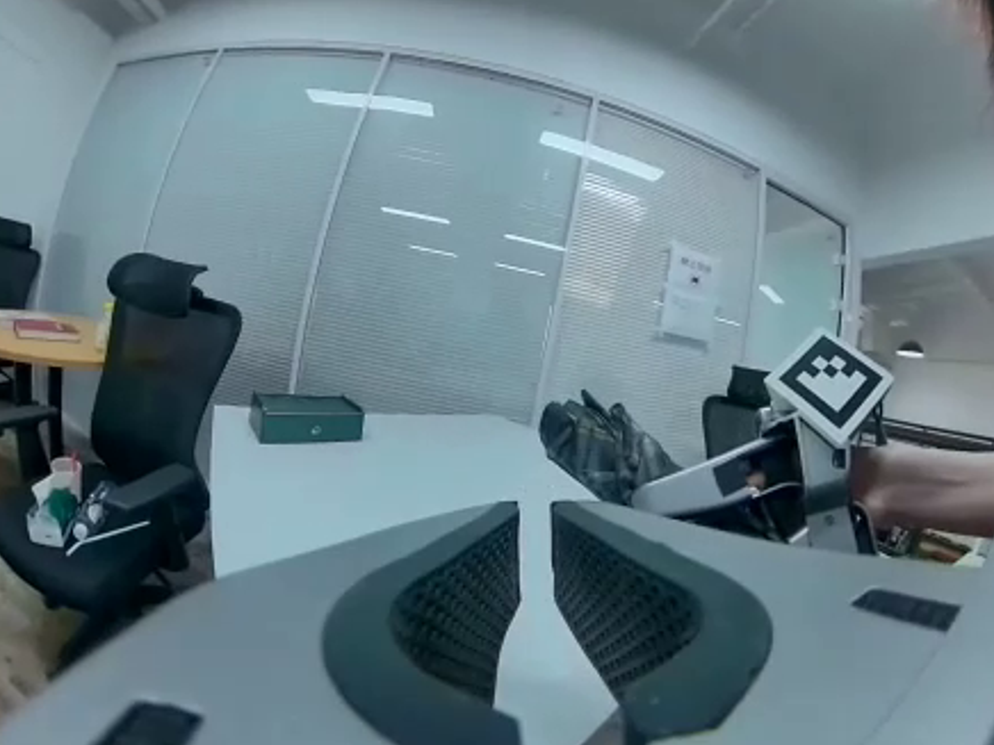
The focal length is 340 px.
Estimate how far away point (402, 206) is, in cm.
139.6
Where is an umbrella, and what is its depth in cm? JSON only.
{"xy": [603, 434], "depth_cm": 23.8}
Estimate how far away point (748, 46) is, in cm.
162.2
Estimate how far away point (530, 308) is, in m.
1.493
